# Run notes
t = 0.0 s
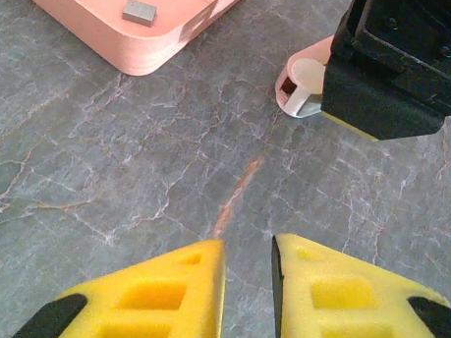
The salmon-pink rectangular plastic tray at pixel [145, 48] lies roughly 5 inches from the fingertips.
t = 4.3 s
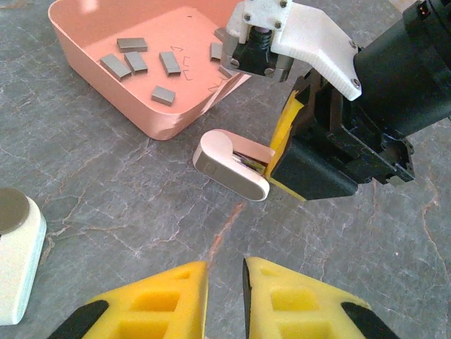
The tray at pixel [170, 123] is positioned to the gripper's left.
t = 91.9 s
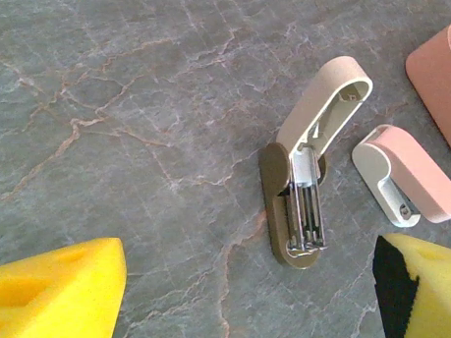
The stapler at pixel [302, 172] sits 4 inches from the gripper's fingertips.
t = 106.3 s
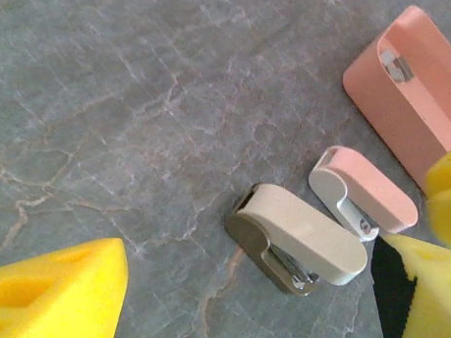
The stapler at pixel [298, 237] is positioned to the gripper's right.
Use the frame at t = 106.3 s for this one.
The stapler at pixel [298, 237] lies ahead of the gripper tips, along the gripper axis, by 3 inches.
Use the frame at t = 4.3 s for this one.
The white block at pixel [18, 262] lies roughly 5 inches from the fingertips.
